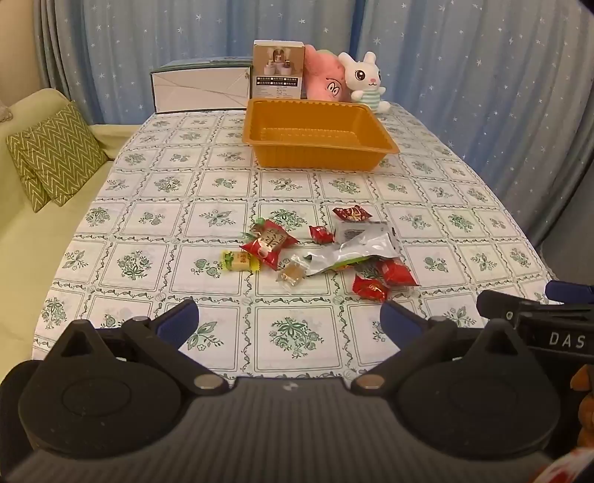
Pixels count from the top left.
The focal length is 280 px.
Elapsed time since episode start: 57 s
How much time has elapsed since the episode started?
57 s
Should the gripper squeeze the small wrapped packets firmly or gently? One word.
Gently
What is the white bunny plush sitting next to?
It is next to the pink plush at the back of the table.
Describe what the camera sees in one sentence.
A gripper faces a table with a leafy-patterned cloth, holding a pile of small wrapped packets, an empty-looking orange tray, and boxes and plush toys at the back.
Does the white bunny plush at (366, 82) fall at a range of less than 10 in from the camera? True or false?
false
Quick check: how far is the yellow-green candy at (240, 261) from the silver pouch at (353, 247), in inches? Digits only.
5.3
